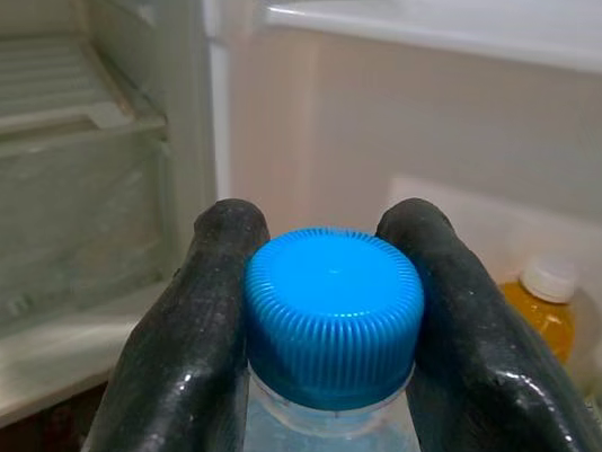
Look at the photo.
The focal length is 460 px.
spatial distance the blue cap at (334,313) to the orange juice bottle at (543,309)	241 mm.
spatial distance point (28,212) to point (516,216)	422 mm.
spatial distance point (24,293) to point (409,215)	505 mm.
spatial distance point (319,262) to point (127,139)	409 mm.
